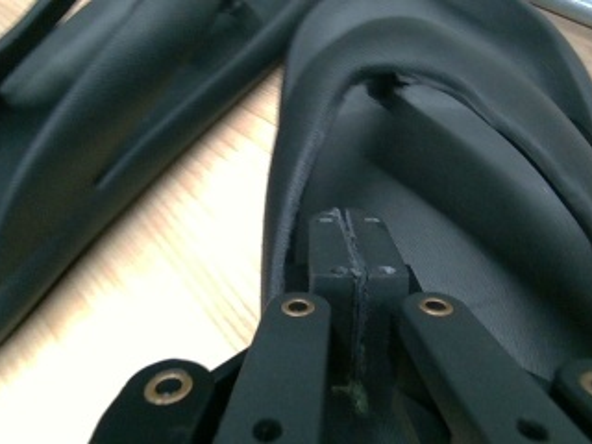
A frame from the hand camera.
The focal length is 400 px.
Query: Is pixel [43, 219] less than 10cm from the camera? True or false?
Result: false
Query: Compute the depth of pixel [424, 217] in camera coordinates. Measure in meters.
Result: 0.140m
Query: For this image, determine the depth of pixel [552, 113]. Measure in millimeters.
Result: 118mm
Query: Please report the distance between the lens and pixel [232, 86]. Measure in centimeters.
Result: 17.8cm
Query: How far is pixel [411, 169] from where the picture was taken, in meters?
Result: 0.149m
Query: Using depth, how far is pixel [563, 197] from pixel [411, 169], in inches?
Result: 2.1in
